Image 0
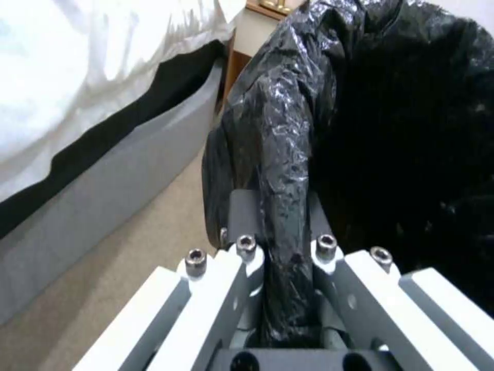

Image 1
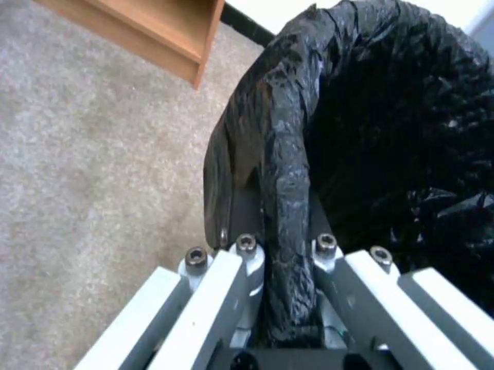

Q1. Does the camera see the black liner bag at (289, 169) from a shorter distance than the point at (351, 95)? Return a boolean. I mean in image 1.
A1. True

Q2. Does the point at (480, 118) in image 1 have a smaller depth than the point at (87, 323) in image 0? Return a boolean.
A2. True

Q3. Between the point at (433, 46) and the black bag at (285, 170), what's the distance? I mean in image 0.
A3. 125 millimetres.

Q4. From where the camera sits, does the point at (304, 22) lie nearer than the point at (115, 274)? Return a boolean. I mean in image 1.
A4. True

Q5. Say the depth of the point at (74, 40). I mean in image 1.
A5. 507 millimetres.

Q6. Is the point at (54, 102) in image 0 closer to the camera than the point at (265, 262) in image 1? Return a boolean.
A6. False

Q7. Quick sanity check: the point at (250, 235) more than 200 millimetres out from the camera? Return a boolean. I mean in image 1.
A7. False

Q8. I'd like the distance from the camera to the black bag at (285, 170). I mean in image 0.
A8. 98 millimetres.

